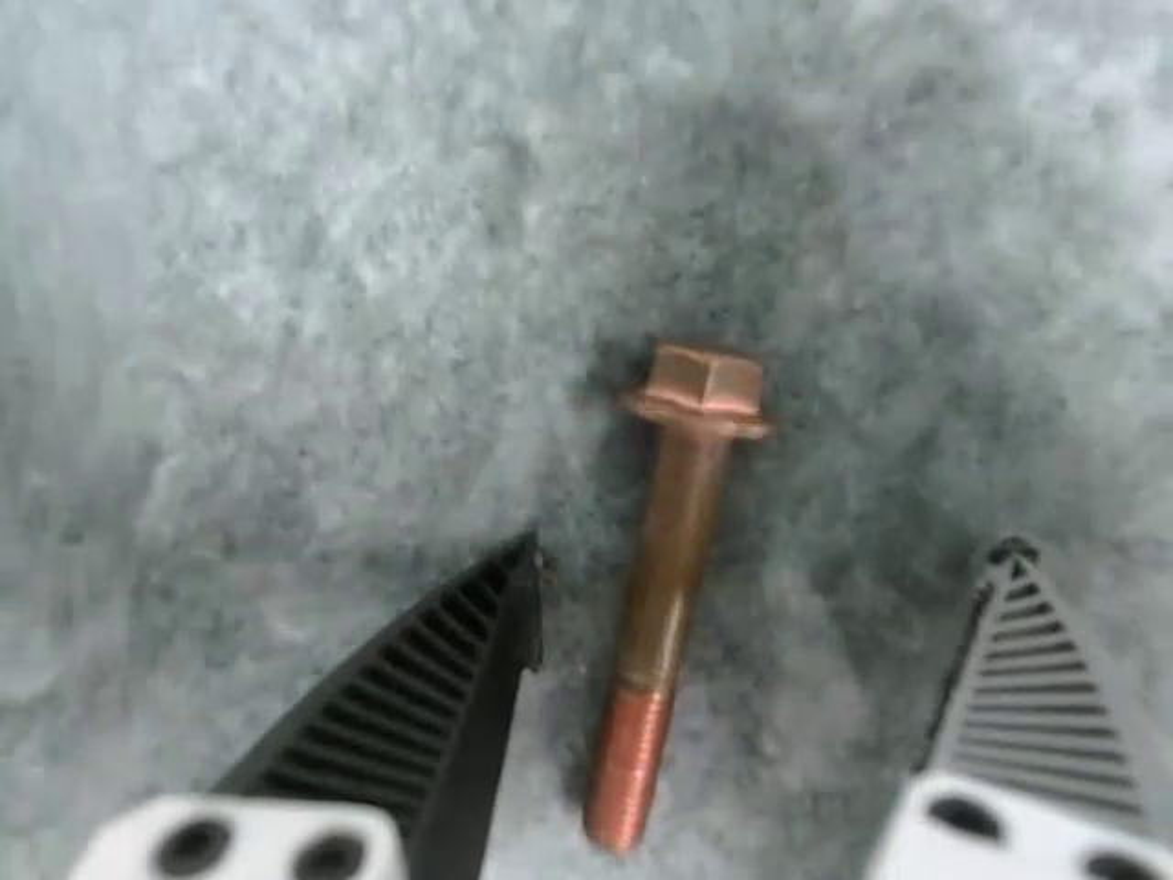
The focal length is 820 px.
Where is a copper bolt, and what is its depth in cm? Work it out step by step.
Pixel: (671, 589)
Endpoints: (662, 757), (703, 348)
Size in pixels = √((703 - 662)² + (757 - 348)²) = 411 px
True size ≈ 6.2 cm
Depth = focal length × true size / size in pixels = 820 × 6.2 / 411 = 12.4 cm
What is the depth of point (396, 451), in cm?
12.3
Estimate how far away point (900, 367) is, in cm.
11.7
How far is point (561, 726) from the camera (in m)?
0.130
